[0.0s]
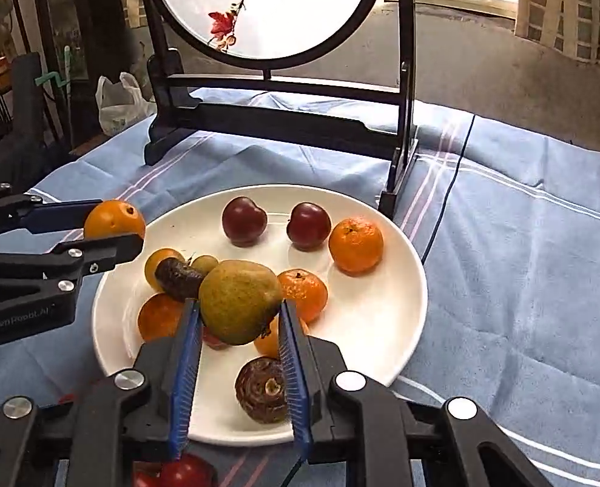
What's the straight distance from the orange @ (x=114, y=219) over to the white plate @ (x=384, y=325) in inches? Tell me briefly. roughly 7.8 inches
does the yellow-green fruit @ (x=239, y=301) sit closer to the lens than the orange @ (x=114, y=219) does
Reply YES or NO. YES
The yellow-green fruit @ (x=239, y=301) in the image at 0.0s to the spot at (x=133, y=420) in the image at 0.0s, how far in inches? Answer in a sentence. They're about 2.0 inches apart.
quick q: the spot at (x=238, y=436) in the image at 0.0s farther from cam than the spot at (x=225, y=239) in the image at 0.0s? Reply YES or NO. NO
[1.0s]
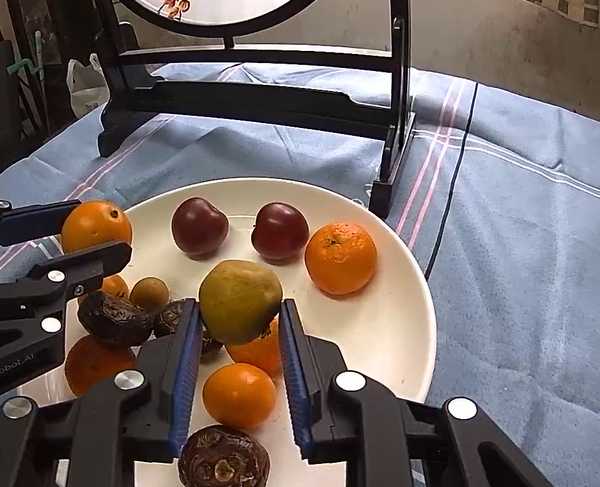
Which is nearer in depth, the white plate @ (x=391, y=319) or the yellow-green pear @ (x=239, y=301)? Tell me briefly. Should be the yellow-green pear.
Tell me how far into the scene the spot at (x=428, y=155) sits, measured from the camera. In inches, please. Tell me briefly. Around 14.1 inches.
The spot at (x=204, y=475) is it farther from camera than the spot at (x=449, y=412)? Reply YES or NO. YES
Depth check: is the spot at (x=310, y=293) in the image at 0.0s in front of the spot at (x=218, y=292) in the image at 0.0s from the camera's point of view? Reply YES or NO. NO
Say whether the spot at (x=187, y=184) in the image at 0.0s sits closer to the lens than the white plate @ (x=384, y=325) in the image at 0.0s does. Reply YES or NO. NO
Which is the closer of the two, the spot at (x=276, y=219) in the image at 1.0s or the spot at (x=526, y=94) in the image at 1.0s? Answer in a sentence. The spot at (x=276, y=219) in the image at 1.0s is in front.
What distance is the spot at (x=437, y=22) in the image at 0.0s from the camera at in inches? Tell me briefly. Depth: 33.1 inches.
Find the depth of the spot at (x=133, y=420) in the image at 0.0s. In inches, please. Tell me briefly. Somewhere near 2.7 inches.
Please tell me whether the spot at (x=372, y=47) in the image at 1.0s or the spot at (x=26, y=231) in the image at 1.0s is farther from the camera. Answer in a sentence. My answer is the spot at (x=372, y=47) in the image at 1.0s.
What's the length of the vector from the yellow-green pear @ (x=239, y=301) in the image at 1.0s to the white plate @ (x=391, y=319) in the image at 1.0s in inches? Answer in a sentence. It's about 5.2 inches.
